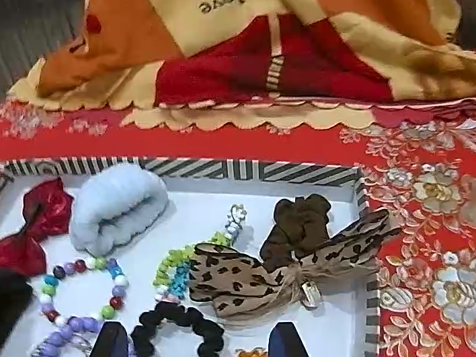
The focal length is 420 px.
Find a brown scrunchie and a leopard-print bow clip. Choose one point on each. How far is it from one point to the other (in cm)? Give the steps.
Brown scrunchie: pixel (301, 224), depth ~ 28.8 cm
Leopard-print bow clip: pixel (230, 279), depth ~ 25.6 cm
Gap across the image ~ 6.4 cm
Depth gap = 28.8 - 25.6 = 3.2 cm
Total distance = sqrt(gap across the image**2 + depth gap**2) = sqrt(6.4**2 + 3.2**2) = 7.2 cm
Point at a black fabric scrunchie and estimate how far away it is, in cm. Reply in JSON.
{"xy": [174, 312], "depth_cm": 27.0}
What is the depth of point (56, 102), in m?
0.531
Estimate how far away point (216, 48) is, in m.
0.492
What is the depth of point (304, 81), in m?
0.438
